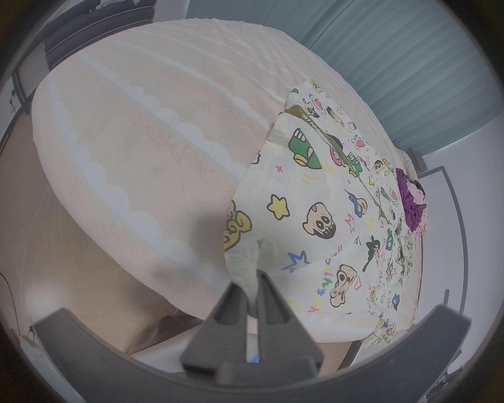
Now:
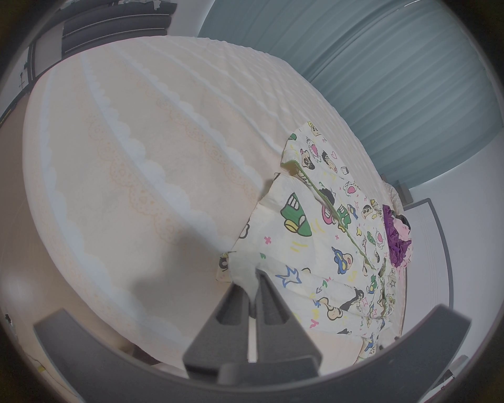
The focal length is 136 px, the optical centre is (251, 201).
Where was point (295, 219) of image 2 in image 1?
[303, 152]
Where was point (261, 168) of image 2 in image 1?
[266, 113]
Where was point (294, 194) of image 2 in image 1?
[299, 129]
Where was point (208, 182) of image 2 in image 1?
[218, 121]
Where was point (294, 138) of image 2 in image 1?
[296, 92]
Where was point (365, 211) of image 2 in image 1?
[376, 166]
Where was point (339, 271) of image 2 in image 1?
[355, 212]
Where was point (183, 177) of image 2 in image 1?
[195, 117]
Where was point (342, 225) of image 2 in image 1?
[353, 171]
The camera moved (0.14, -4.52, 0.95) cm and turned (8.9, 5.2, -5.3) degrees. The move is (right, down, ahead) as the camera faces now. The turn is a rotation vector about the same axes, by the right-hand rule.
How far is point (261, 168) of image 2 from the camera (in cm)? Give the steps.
In image 1: (266, 113)
Lens distortion: too large to triangulate
Estimated depth ≈ 15.9 cm
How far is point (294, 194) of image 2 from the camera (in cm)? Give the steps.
In image 1: (299, 129)
Lens distortion: too large to triangulate
Estimated depth ≈ 14.6 cm
